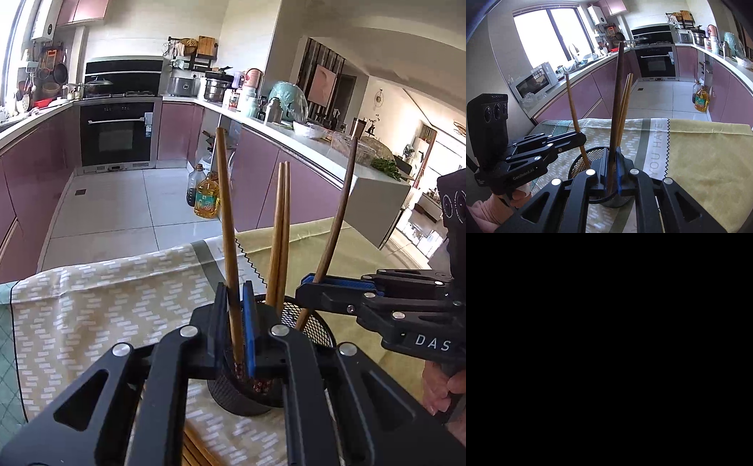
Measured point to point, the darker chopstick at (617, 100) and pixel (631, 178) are 0.07 metres apart.
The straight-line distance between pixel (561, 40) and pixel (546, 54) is 0.41 metres.
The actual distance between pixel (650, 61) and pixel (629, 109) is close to 1.16 metres.
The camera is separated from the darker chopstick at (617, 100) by 0.11 metres.
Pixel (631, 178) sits 0.08 metres from the camera.
